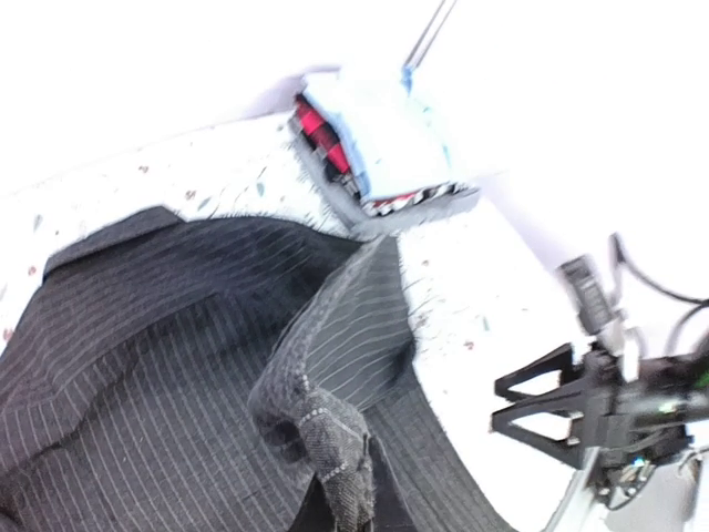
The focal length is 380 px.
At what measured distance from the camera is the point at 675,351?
50.4 cm

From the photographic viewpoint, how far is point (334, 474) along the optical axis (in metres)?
0.07

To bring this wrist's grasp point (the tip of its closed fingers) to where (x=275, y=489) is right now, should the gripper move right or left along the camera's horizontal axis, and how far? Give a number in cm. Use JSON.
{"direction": "left", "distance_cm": 6.7}

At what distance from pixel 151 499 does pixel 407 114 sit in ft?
1.68

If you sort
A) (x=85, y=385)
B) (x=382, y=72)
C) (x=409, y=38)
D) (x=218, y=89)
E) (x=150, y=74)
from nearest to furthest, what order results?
1. (x=85, y=385)
2. (x=150, y=74)
3. (x=218, y=89)
4. (x=382, y=72)
5. (x=409, y=38)

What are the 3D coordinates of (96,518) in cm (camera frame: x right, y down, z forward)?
(-20.9, 21.2, 21.2)

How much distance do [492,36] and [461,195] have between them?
31.0 cm

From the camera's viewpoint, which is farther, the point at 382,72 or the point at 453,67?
the point at 453,67

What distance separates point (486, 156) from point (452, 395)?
0.33 m

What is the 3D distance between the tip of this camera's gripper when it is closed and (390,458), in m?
0.28

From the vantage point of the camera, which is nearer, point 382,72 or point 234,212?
point 234,212

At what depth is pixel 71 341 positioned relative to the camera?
0.26 m

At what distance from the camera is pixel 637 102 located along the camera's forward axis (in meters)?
0.43

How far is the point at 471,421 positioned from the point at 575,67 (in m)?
0.56

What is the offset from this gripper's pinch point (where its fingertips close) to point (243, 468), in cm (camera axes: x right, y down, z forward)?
(-9.5, 12.9, 19.4)

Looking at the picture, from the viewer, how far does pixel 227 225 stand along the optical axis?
0.40 metres

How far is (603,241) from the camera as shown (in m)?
0.56

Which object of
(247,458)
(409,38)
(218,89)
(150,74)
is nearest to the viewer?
(247,458)

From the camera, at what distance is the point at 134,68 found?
34.4 cm

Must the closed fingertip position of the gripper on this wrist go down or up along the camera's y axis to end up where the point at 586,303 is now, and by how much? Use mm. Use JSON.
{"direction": "up", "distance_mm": 23}

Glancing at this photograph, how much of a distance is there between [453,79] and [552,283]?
16.79 inches

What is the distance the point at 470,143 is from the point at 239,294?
0.38 meters

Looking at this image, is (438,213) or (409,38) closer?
(438,213)

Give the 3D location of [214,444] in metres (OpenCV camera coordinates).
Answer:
(-0.120, 0.161, 0.290)

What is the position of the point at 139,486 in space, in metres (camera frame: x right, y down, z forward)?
(-0.176, 0.187, 0.242)

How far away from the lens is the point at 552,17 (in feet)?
1.54

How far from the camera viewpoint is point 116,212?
1.222 ft
